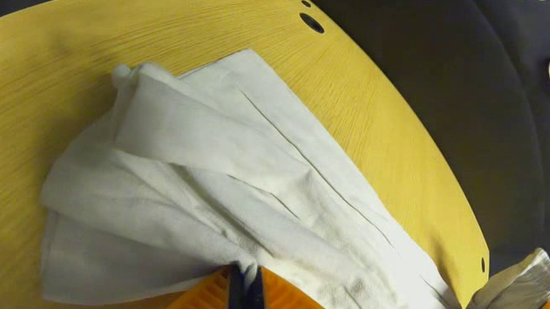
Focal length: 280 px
In this picture, how far from the camera is the spot at (303,250)? Reply in plain English. It's about 0.165 meters away.
The spot at (107,160) further away than the spot at (229,216)? No
Does the spot at (48,73) lie beyond 0.05 meters of the camera? Yes
what depth is the spot at (212,307) at
Reply in plain English. Approximately 0.089 meters.
